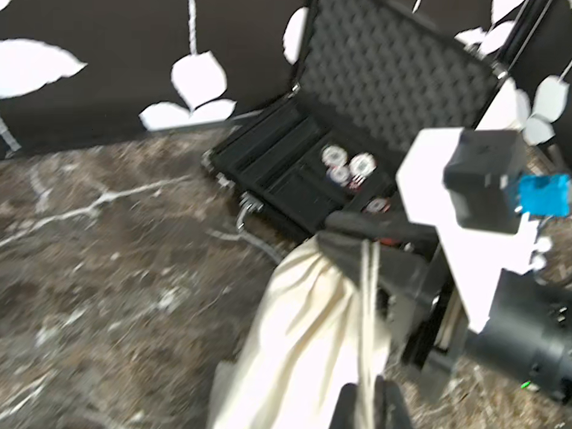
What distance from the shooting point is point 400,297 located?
0.210 m

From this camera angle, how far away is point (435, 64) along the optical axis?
1.684 ft

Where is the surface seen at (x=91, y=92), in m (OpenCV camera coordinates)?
(-0.256, -0.160, 0.607)

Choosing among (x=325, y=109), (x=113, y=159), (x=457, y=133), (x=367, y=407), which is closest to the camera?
(x=367, y=407)

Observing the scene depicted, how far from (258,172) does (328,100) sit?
0.176 metres

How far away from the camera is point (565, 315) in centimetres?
18.4

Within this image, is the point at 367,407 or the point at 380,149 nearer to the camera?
the point at 367,407

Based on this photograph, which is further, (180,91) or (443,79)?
(180,91)

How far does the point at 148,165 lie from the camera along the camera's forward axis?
2.047 feet

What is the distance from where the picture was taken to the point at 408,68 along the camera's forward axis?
1.786 feet

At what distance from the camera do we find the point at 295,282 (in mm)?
284

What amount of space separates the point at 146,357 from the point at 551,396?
0.405 metres

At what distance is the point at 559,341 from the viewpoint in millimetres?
181

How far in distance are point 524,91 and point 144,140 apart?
2.565 ft

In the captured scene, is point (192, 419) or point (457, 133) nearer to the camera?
point (457, 133)

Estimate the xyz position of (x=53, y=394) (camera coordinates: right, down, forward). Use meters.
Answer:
(-0.213, 0.157, 0.464)

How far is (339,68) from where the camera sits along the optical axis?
24.52 inches

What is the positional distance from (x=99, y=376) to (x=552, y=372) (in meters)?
0.429

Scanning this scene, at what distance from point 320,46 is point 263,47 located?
0.090 meters

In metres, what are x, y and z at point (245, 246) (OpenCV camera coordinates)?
(-0.047, 0.037, 0.568)

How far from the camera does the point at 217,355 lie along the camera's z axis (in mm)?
491

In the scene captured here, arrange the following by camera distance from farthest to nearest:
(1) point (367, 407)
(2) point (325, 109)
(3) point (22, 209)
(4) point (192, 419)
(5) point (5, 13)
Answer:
(2) point (325, 109), (3) point (22, 209), (5) point (5, 13), (4) point (192, 419), (1) point (367, 407)

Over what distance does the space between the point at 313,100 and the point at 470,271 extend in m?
0.555
